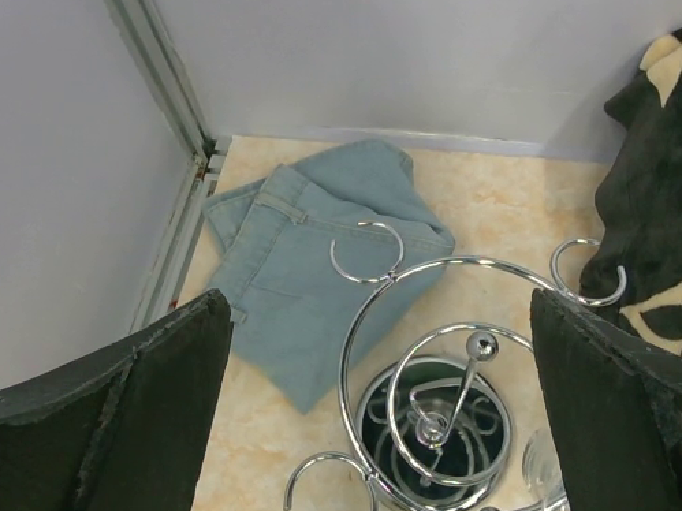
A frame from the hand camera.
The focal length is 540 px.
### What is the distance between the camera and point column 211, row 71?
Approximately 62.9 centimeters.

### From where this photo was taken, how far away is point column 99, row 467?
Approximately 8.5 centimeters.

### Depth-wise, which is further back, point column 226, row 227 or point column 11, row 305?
Point column 226, row 227.

